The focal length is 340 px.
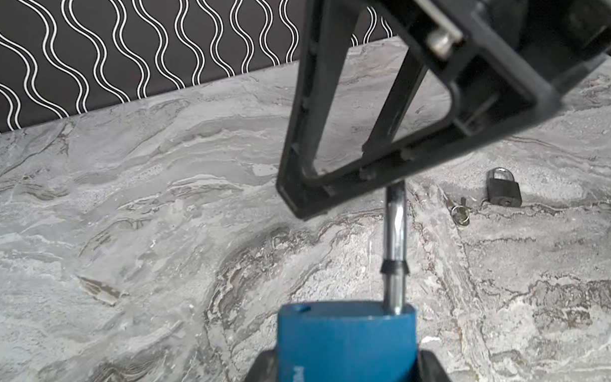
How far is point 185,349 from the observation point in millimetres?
280

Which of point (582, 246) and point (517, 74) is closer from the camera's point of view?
point (517, 74)

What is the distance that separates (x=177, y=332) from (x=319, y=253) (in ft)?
0.43

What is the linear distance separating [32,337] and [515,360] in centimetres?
37.9

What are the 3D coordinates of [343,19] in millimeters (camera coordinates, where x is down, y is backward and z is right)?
(-41, -84, 10)

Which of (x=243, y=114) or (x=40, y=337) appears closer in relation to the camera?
(x=40, y=337)

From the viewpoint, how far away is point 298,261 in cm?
32.1

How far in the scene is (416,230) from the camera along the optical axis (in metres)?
0.33

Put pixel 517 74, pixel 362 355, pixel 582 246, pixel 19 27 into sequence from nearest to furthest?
pixel 517 74 → pixel 362 355 → pixel 582 246 → pixel 19 27

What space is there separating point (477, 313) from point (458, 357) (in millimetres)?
41

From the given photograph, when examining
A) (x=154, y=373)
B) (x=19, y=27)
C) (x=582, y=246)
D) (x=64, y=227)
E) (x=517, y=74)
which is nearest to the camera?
(x=517, y=74)

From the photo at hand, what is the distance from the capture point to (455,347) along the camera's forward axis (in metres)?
0.25

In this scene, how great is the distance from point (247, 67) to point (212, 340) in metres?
0.45

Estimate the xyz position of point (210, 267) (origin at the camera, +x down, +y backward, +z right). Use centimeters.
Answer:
(6.5, -32.6, -8.4)

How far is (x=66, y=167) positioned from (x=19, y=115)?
0.533 ft

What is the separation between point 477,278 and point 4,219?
0.47 meters

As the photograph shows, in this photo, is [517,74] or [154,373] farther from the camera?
[154,373]

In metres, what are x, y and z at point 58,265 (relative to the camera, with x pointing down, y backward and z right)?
(0.064, -0.345, -0.222)

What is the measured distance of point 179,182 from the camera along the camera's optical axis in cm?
40.6

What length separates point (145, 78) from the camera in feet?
1.83

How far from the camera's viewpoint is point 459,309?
0.27 m

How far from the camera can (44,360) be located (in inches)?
11.31

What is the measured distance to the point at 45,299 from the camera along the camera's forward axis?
0.32 m
